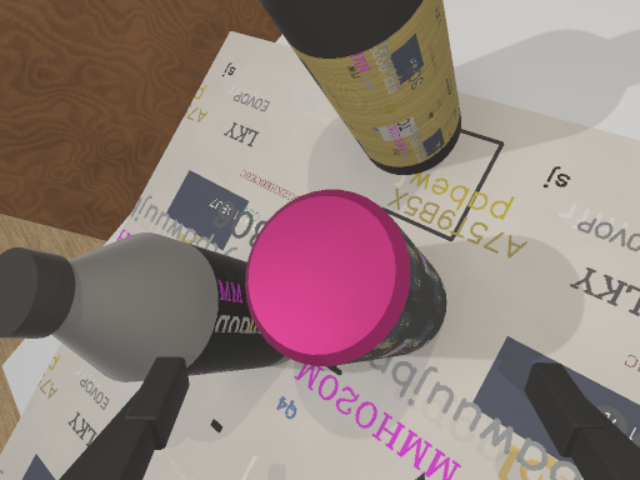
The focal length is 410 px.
Given the surface at (276, 174) and the can at pixel (341, 283), return the one farther from the camera.
Answer: The surface at (276, 174).
Between the surface at (276, 174) and the can at pixel (341, 283), how far is it? Roughly is fine.
Answer: 19 cm.
Is the surface at (105, 150) nearer the camera than the bottle at pixel (135, 306), or is it the reverse?
Answer: The bottle at pixel (135, 306).
Looking at this photo, is the surface at (519, 156) farther from the camera than the surface at (364, 124)? True or false?
Answer: True.
